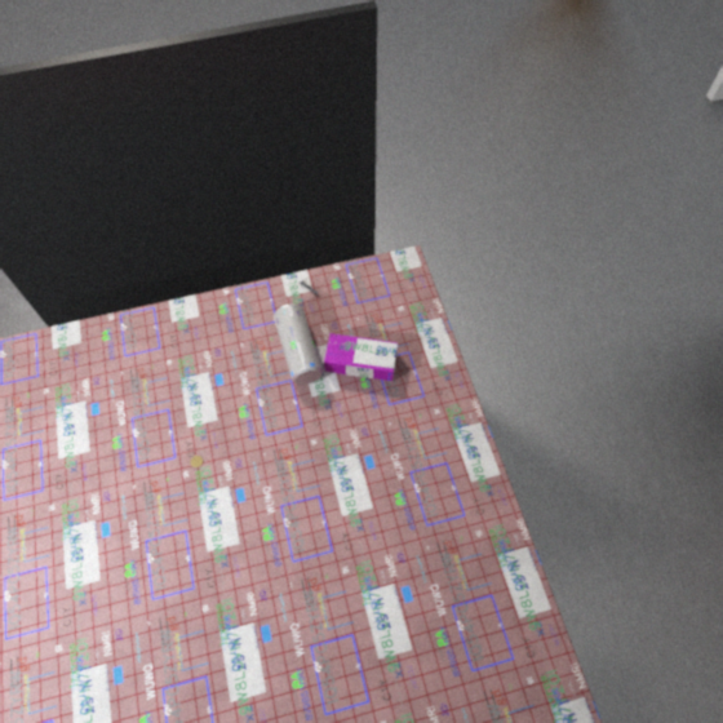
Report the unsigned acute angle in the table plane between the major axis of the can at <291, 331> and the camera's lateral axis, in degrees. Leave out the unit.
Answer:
73
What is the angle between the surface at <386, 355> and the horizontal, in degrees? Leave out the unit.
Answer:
0
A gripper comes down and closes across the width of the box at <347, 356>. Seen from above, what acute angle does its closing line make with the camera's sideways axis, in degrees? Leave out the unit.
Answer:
79
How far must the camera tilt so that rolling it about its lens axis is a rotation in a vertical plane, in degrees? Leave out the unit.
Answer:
62
